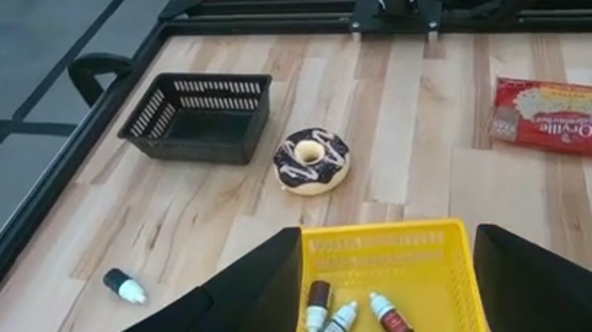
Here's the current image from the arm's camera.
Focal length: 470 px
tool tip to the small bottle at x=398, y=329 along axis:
218 millimeters
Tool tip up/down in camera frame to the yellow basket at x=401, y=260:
down
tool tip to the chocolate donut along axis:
385 millimeters
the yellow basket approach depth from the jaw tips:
279 millimeters
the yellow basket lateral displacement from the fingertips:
35 millimeters right
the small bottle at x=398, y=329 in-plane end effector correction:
28 millimeters right / 204 millimeters down
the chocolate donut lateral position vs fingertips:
55 millimeters left
